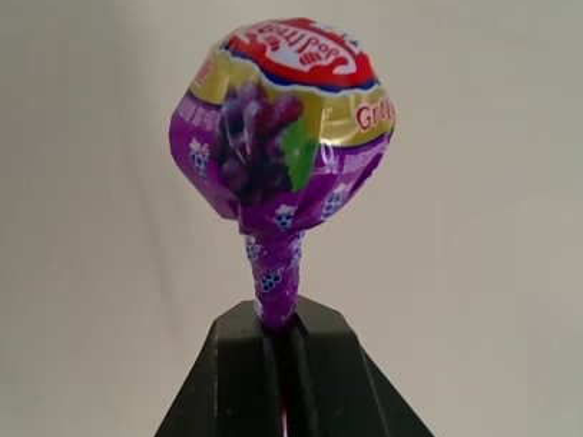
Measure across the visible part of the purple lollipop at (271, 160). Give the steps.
True span ≈ 2.7 cm
Opposite edges: (178, 106), (345, 203)
Apparent span = √((345 - 178)² + (203 - 106)²) = 193 px
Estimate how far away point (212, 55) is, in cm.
7.6
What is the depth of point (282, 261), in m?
0.08
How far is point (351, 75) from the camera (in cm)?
7.1
